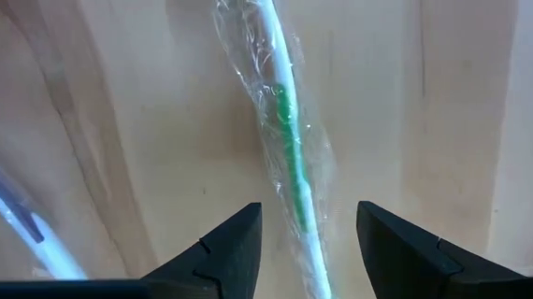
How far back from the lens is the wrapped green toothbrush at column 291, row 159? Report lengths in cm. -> 12.7
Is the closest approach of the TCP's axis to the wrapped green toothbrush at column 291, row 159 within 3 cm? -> yes
